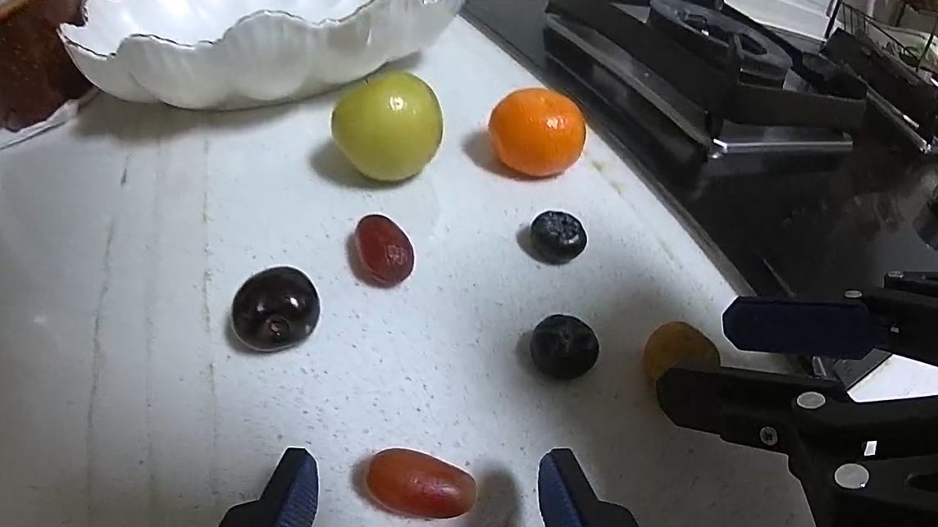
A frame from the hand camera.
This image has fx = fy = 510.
How long would the reddish oval grape @ (421, 483) be if I held it up to a ruler?
~3.1 centimeters

How far from the camera would you say the reddish oval grape @ (421, 483) is?
~12.7 centimeters

The reddish oval grape @ (421, 483) width?
~1.7 centimeters

Measure the straight-line distance from the speckled white counter @ (24, 429) to the reddish oval grape @ (421, 483).
~14.8 centimeters

